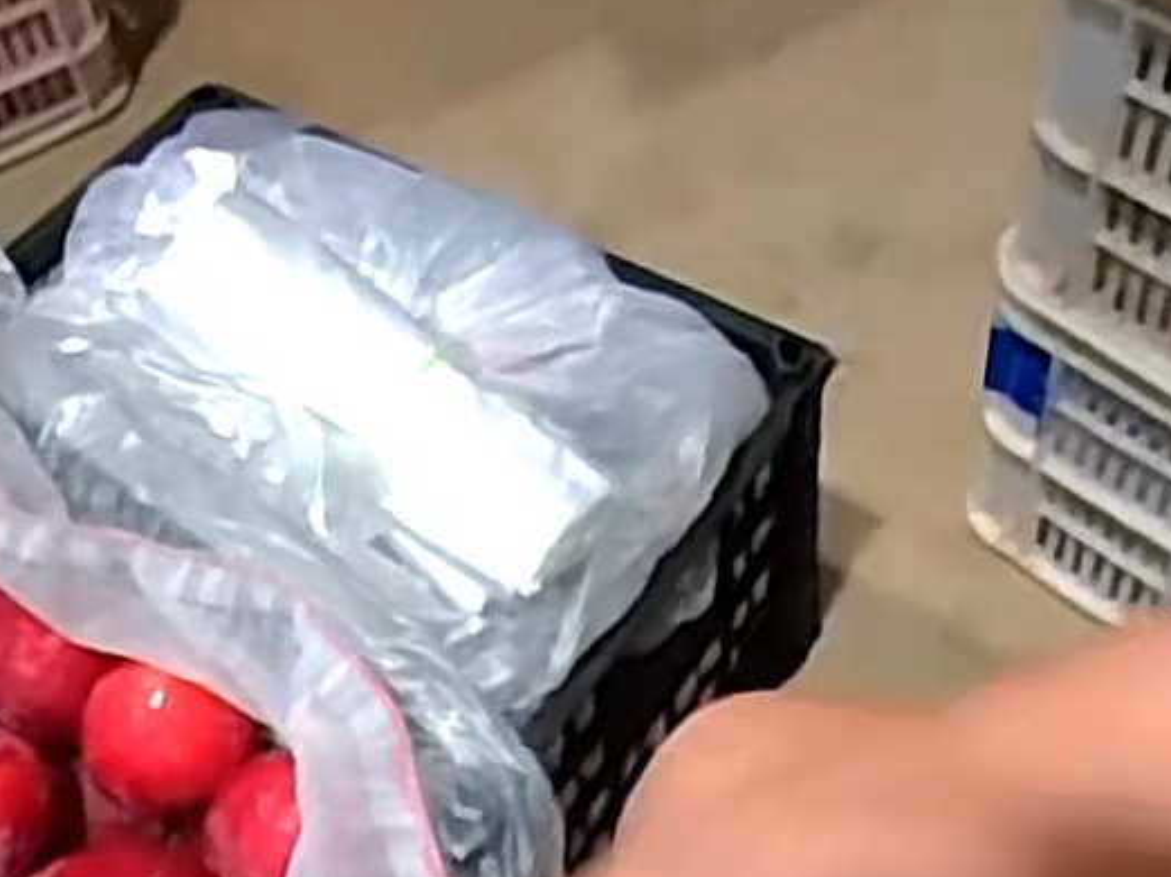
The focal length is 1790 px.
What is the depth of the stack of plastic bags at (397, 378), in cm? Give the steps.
Endpoints: (98, 180), (663, 557)
Real span ≈ 34.5 cm
Apparent span = √((663 − 98)² + (557 − 180)²) = 679 px
Distance from the camera = focal length × real span / apparent span = 1790 × 34.5 / 679 = 90.9 cm
